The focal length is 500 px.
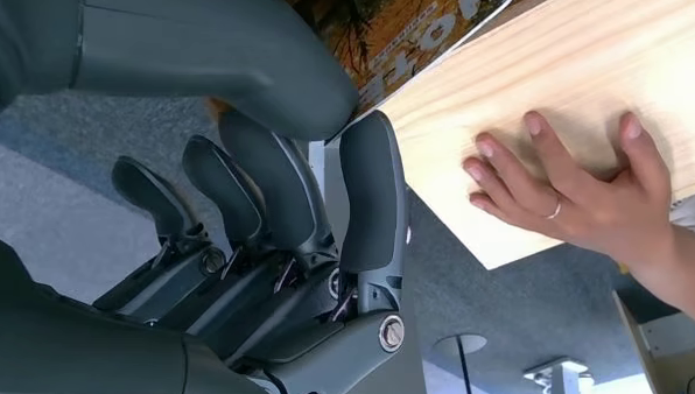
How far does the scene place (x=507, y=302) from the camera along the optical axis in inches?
94.35

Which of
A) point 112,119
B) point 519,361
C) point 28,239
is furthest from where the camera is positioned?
point 519,361

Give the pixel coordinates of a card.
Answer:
(415, 14)

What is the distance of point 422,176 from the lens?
38.2cm

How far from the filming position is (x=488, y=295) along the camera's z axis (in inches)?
90.98

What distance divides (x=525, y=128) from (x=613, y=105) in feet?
0.207

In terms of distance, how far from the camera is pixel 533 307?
248.3 centimetres

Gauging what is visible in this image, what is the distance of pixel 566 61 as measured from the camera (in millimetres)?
314

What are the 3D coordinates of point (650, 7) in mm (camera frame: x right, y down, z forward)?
(180, -113, 288)

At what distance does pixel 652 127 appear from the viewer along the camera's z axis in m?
0.360

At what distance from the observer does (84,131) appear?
52.94 inches

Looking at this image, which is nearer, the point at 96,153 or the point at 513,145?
the point at 513,145

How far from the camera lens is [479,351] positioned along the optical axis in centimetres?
286.5

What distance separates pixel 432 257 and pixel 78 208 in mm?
1226

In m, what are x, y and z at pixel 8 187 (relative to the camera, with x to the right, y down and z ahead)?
(-0.929, -0.024, 1.471)

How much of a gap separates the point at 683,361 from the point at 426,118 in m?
2.774

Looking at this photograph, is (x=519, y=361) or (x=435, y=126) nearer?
(x=435, y=126)

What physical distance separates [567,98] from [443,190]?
0.374ft
